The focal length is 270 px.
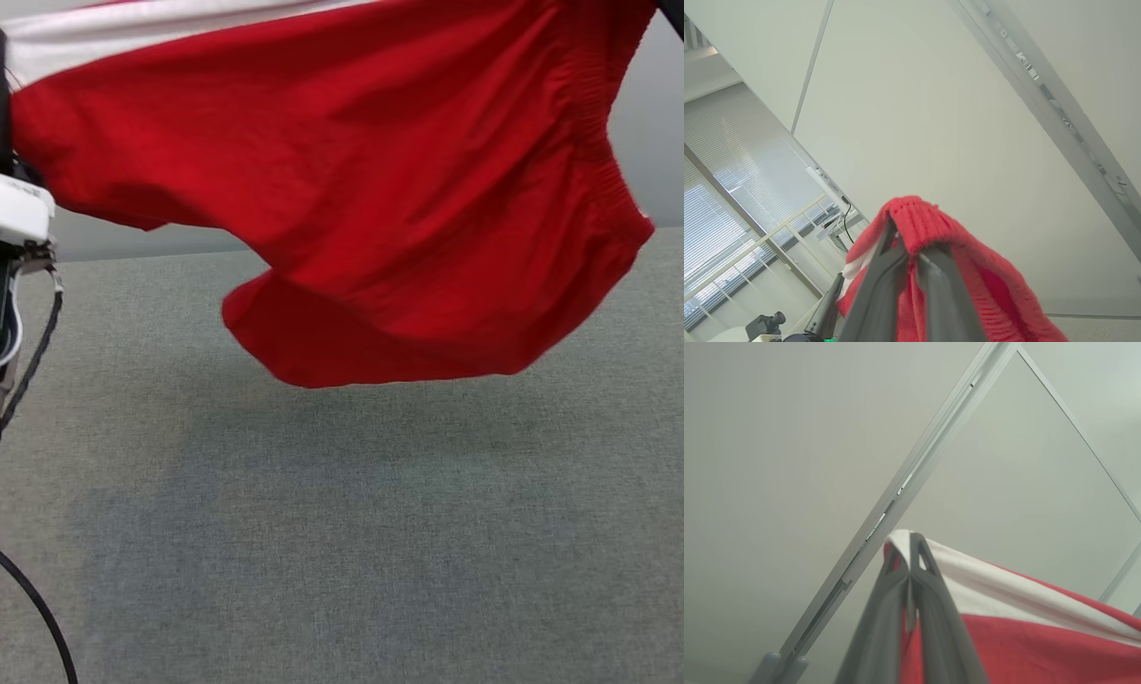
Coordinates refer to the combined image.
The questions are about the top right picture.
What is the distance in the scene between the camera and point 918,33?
63.2 cm

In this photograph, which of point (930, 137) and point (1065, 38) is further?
point (930, 137)

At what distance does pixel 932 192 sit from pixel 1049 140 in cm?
42.8

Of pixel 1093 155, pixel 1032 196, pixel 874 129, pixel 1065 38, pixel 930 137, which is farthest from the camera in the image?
pixel 874 129

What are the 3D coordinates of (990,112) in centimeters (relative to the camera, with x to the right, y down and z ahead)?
(18.6, -13.9, 62.8)

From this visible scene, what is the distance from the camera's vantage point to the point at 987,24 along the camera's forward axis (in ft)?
1.76

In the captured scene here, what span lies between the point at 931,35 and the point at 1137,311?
86.6cm

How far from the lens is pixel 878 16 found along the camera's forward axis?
66.5 cm

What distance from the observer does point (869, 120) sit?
908 millimetres

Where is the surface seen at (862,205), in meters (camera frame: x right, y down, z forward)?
(-0.226, 0.159, 1.204)

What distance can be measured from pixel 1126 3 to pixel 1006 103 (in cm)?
25.4

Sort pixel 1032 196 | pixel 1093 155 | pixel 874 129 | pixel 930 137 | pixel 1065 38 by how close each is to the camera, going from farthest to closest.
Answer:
pixel 874 129 > pixel 930 137 > pixel 1032 196 > pixel 1093 155 > pixel 1065 38

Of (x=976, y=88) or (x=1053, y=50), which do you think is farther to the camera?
(x=976, y=88)

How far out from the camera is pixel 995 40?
54.4cm

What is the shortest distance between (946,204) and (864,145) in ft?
1.23

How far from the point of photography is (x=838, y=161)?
1155mm

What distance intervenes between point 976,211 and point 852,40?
0.63 m

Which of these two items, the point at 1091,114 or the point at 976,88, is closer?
the point at 1091,114

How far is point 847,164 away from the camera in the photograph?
112.4cm

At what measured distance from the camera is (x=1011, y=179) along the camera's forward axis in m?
0.69

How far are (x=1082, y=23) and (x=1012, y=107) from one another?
19.7 centimetres

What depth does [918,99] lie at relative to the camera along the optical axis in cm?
73.5

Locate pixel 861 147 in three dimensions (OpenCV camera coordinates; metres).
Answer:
(-0.195, -0.089, 1.024)
